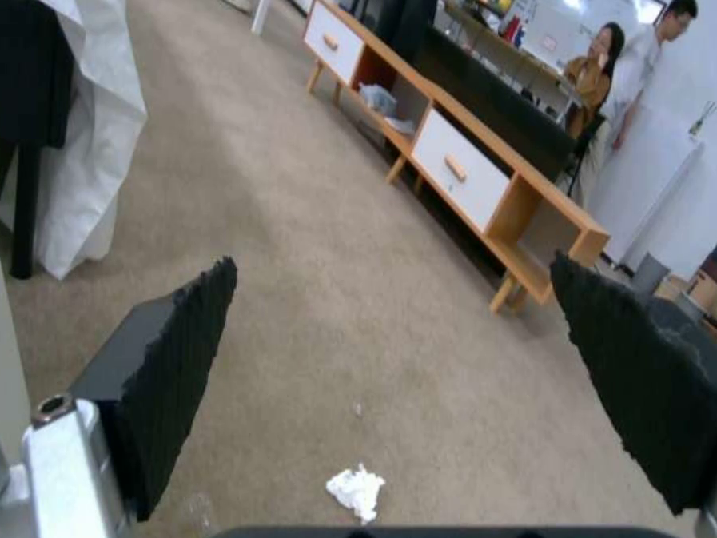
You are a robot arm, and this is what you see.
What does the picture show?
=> It shows a gripper's view of a room with a crumpled white tissue on the floor, a low wooden cabinet and two people in the background.
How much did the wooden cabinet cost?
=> I can't tell its price from the photo.
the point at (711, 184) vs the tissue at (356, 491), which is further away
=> The point at (711, 184).
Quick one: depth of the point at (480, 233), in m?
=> 1.5 m.
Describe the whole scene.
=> A tilted view shows a beige-brown floor with a crumpled white tissue between two dark gripper fingers. A long, low wooden cabinet with white fronts and open shelves stands farther back. Behind it are a cluttered desk and two people, and something draped in white is on the left.
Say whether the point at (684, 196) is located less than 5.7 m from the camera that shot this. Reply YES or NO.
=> YES.
